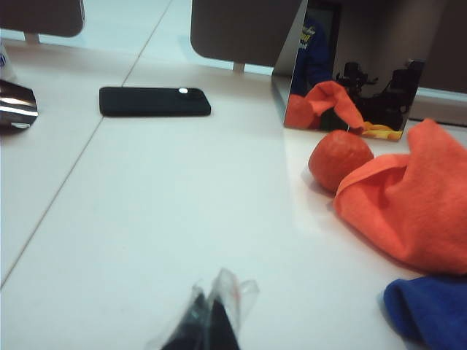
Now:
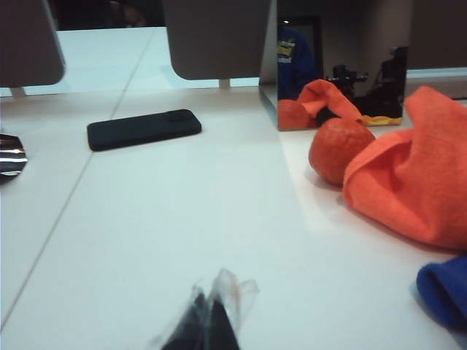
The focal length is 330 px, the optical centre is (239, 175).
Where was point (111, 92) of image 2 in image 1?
[125, 56]
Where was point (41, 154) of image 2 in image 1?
[51, 110]
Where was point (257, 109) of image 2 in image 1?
[267, 99]
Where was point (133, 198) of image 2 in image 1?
[139, 171]
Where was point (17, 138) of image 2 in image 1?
[30, 90]
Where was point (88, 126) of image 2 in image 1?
[101, 89]
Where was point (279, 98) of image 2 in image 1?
[290, 94]
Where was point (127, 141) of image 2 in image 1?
[138, 112]
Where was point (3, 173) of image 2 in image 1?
[12, 123]
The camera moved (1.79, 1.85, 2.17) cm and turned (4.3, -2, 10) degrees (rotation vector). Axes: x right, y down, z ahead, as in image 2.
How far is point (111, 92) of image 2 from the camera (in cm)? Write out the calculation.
Match in image 1: (125, 56)
Lens distortion: small
Corrected for the turn = (125, 56) rotated by (-4.3, 2, -10) degrees = (124, 104)
Parallax in x = 124 - 111 = 13 px
Pixels from centre = 124 - 239 = -115 px
Depth = (focal length * move right - pixels from centre * move ahead) / parallax = (330 * 1.79 - (-115) * 2.17) / 13 = (590.7 - (-249.55)) / 13 = 840.25 / 13 = 64.6 cm
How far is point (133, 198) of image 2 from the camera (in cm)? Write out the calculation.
Match in image 1: (139, 171)
Lens distortion: small
Corrected for the turn = (139, 171) rotated by (-4.3, 2, -10) degrees = (154, 212)
Parallax in x = 154 - 133 = 21 px
Pixels from centre = 154 - 239 = -85 px
Depth = (focal length * move right - pixels from centre * move ahead) / parallax = (330 * 1.79 - (-85) * 2.17) / 21 = (590.7 - (-184.45)) / 21 = 775.15 / 21 = 36.9 cm
